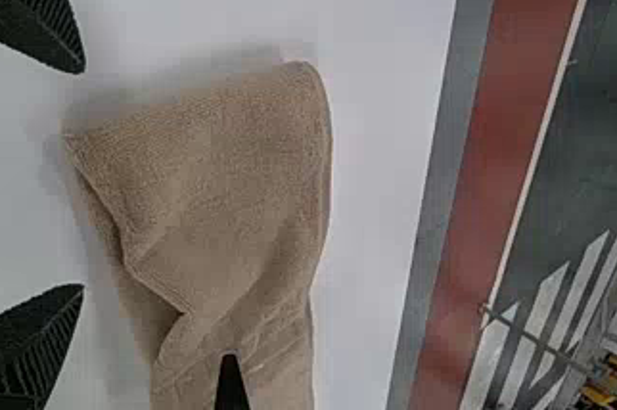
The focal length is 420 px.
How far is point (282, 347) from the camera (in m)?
0.41
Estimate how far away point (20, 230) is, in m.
0.25
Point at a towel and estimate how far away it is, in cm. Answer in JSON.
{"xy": [205, 169], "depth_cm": 27.9}
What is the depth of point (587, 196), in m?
3.57
